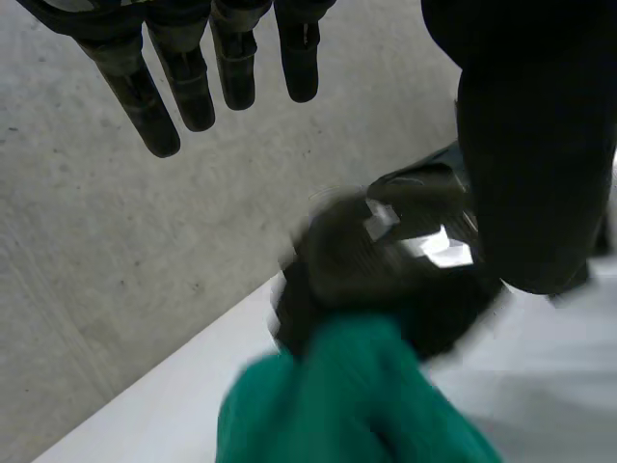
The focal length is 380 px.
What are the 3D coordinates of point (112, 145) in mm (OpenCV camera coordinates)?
(-334, -152, 638)

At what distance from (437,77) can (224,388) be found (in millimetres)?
1497

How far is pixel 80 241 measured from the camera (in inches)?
23.17

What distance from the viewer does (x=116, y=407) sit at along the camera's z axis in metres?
0.561

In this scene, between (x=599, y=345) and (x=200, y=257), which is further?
(x=200, y=257)

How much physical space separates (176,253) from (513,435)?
1.938 ft

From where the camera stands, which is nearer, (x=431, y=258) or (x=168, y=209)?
(x=431, y=258)

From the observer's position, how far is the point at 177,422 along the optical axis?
17.65 inches

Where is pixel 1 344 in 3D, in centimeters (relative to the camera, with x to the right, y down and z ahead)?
(-41.9, 15.0, 51.0)

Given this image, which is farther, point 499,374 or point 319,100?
point 319,100

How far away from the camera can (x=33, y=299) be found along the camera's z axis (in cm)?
53.9

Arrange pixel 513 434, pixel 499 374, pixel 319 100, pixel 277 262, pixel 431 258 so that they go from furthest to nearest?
pixel 319 100 → pixel 277 262 → pixel 499 374 → pixel 513 434 → pixel 431 258

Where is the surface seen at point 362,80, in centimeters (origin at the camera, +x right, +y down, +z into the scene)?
(16.3, -47.9, 117.1)

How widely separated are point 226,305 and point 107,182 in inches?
12.28

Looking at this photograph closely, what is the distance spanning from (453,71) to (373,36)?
60.8cm

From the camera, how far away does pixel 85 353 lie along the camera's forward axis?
0.577 m

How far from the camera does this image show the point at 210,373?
0.527 m

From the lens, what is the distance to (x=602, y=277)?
14.79 inches

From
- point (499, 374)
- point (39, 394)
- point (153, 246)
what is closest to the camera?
point (499, 374)

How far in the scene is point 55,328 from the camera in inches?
21.79

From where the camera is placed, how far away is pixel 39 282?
54.6cm

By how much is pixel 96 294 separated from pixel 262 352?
291 millimetres

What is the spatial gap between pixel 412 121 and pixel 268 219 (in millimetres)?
780
